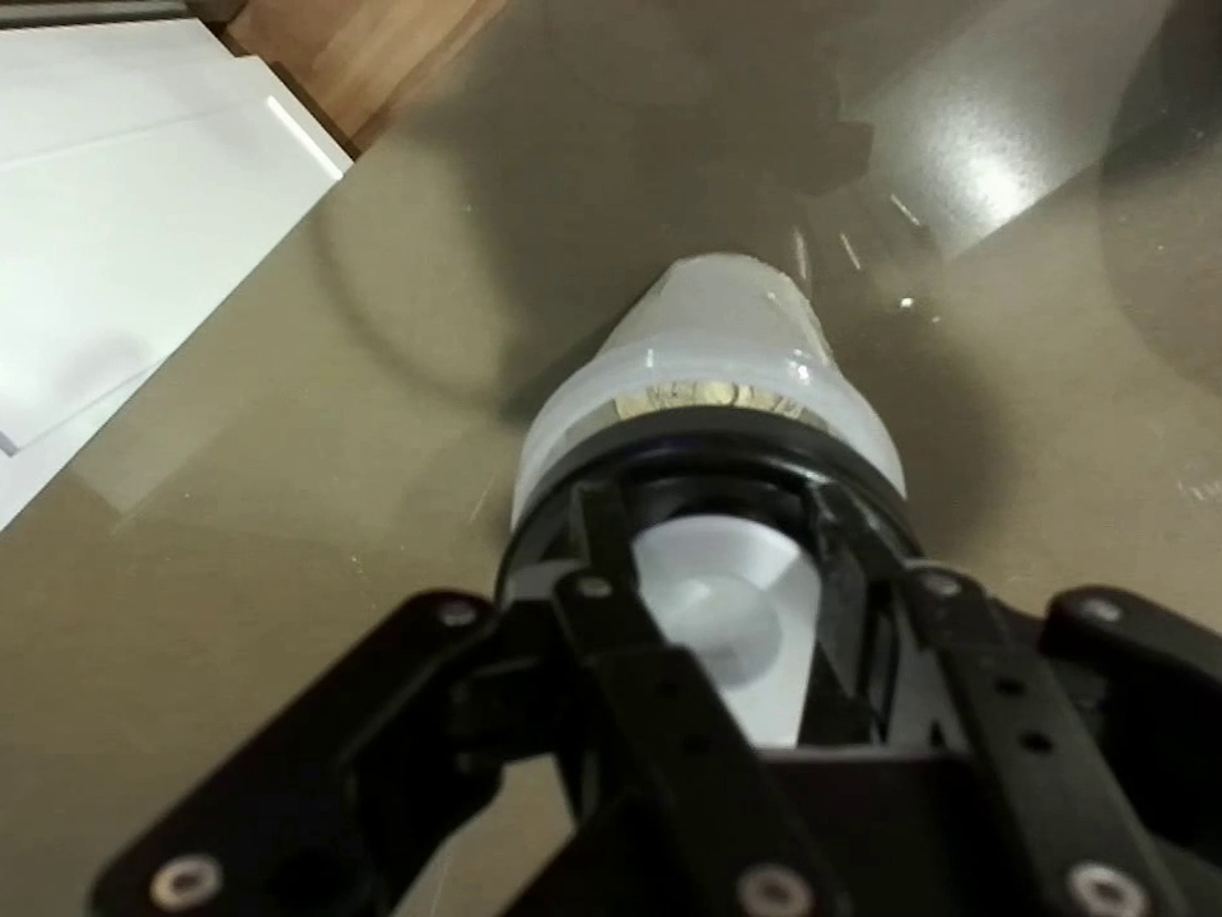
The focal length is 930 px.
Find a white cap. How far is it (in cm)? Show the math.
Position in the image: (727, 575)
Edge pixels: (675, 519), (808, 684)
Span in pixels = √((808 - 675)² + (684 - 519)²) = 212 px
Physical span ≈ 4.0 cm
Distance from the camera = focal length · physical span / span in pixels = 930 · 4.0 / 212 = 17.5 cm
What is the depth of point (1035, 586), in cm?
35.6
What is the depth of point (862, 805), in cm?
8.9
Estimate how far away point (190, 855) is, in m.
0.08
